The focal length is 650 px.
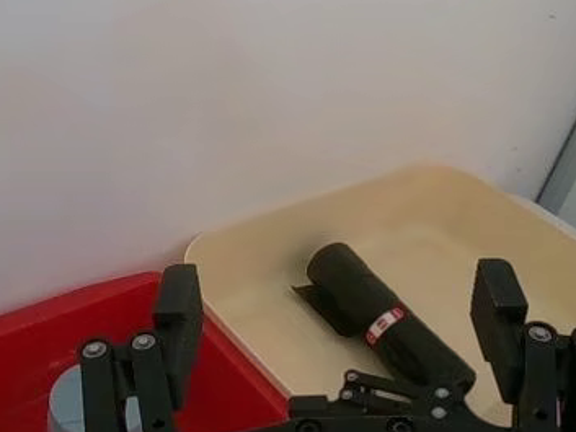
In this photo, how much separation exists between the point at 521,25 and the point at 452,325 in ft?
1.005

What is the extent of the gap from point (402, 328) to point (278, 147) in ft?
0.545

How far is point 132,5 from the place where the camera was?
340mm

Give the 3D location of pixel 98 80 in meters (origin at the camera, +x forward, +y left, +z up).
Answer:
(0.350, 0.101, 0.072)

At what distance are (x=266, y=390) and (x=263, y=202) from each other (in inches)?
6.81

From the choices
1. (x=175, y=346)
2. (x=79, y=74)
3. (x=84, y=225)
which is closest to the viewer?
(x=175, y=346)

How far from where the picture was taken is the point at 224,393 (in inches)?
15.63

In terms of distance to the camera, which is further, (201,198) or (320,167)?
(320,167)

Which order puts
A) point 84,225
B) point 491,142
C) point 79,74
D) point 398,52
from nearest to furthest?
1. point 79,74
2. point 84,225
3. point 398,52
4. point 491,142

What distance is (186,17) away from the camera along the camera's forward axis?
36.5 cm

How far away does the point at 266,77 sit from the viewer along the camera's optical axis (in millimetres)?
434

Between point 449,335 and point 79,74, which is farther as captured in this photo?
point 449,335

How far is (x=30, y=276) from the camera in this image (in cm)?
39.0

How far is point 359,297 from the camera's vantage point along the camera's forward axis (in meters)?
0.516

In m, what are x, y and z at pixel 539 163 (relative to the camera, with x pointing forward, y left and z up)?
(0.875, -0.348, 0.073)

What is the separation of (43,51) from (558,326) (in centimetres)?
49.2

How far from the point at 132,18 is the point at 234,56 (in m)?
0.077

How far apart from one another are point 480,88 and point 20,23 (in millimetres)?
465

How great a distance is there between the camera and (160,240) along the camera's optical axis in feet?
1.475

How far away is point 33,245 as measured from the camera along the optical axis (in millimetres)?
380

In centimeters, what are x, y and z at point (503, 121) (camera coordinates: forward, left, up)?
(72.0, -24.5, 10.8)

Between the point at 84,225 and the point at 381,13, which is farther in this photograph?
the point at 381,13

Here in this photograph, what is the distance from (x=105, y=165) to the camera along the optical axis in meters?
0.383
